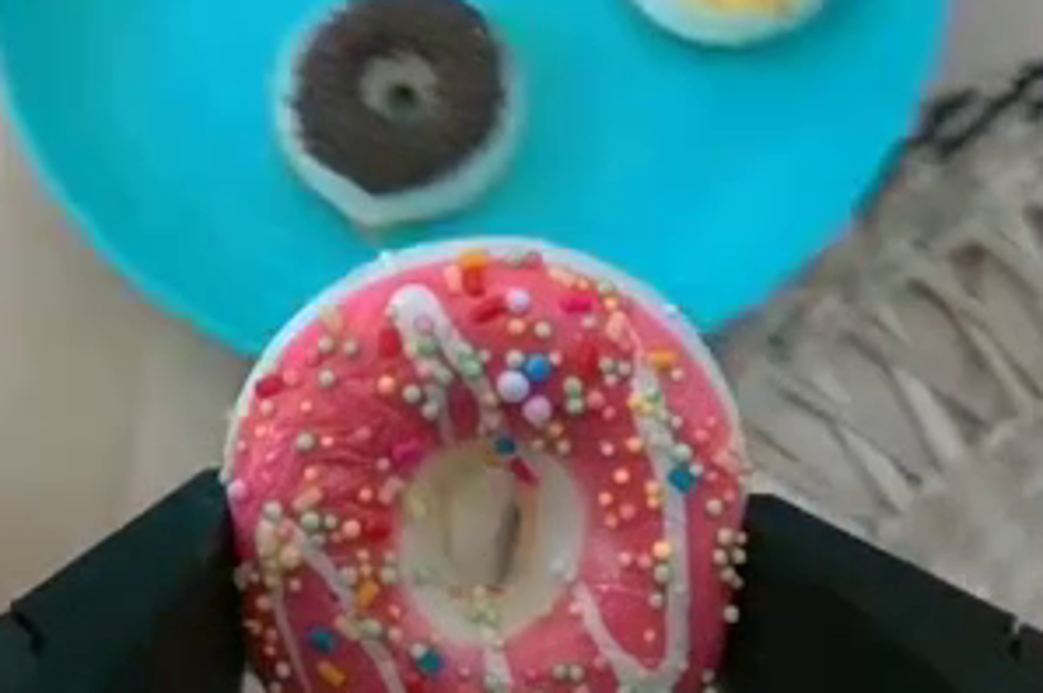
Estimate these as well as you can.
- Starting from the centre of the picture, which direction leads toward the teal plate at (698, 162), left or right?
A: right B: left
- A
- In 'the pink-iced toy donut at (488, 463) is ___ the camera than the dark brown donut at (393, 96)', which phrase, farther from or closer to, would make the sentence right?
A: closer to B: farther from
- A
